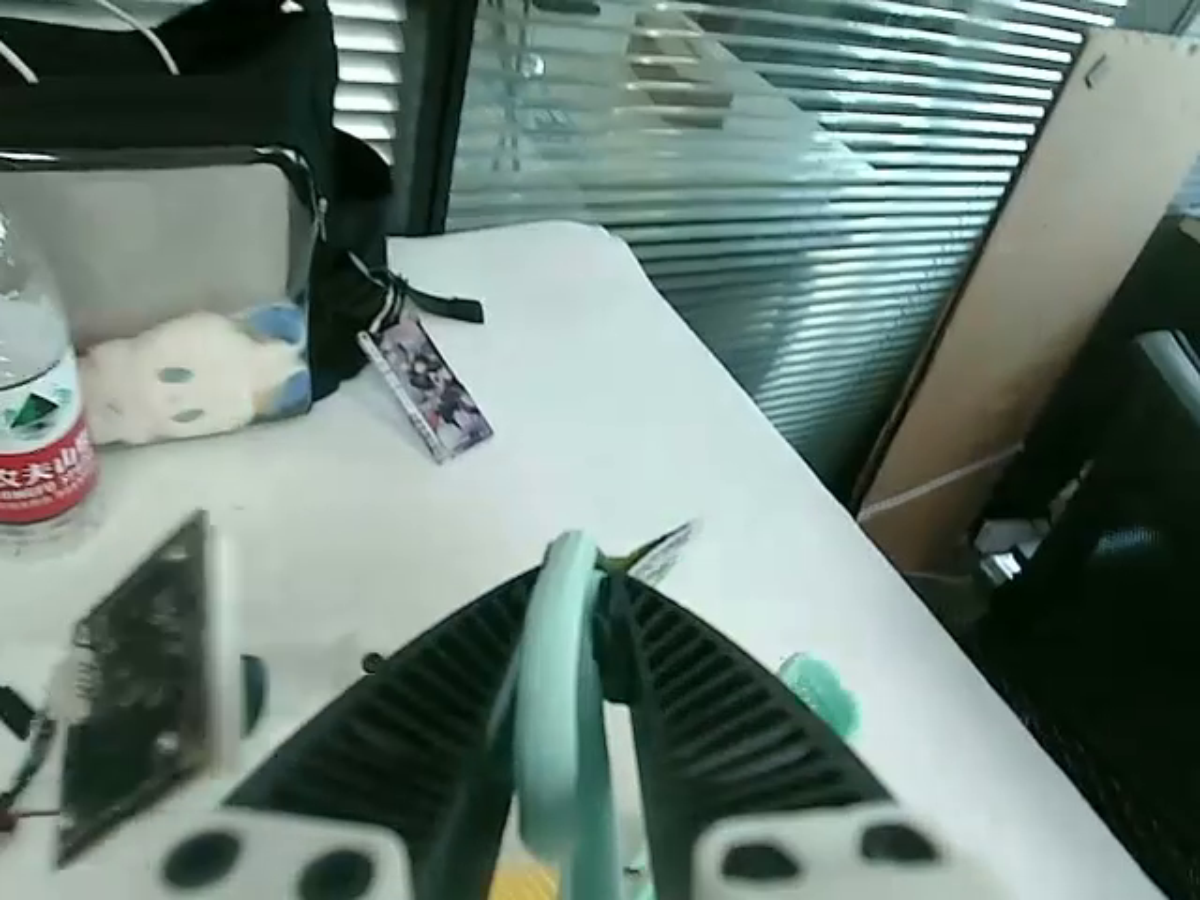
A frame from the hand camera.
Question: Sweeping your eyes across from the right edge, would the bottle near [29, 432] be seen after or before the midpoint?
Answer: after

Question: Scanning the photo from left to right, which object comes up first: the tag near [432, 394] or the plush toy?
Answer: the plush toy

Question: Which would survive longer if the image were gradually cropped from the left: the plush toy or the tag near [432, 394]?
Answer: the tag

